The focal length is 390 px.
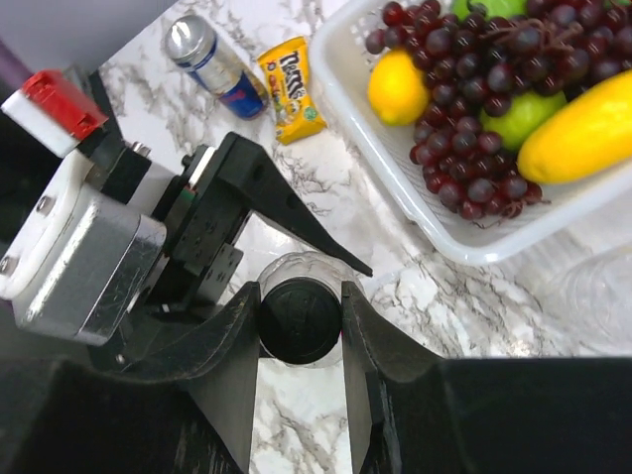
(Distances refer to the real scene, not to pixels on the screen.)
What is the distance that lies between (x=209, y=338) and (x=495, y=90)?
0.978 feet

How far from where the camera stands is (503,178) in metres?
0.32

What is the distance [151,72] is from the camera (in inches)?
22.63

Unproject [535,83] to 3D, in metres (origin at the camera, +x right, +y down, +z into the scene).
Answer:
(0.170, -0.119, 0.298)

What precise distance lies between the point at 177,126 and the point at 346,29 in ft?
0.94

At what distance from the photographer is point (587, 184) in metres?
0.28

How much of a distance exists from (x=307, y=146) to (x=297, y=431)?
319mm

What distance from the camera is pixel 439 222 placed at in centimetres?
29.7

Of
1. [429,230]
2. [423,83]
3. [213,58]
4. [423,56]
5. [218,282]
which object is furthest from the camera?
[213,58]

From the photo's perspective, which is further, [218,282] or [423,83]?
[423,83]

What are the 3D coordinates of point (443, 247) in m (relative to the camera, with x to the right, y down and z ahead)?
(0.096, 0.008, 0.291)

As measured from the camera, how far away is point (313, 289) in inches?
5.37

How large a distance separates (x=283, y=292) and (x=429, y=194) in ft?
0.81

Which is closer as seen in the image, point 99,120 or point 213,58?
point 99,120

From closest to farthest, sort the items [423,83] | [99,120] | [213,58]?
1. [99,120]
2. [423,83]
3. [213,58]

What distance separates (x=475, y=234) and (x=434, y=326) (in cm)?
10.8

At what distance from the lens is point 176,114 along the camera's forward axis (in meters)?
0.54

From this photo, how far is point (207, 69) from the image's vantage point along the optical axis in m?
0.39

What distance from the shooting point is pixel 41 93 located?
101 mm

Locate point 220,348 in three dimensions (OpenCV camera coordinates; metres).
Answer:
(-0.021, 0.025, 0.087)

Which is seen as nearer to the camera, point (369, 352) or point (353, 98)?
point (369, 352)

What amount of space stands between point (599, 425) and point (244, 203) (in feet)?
0.59

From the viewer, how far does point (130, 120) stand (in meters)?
0.57
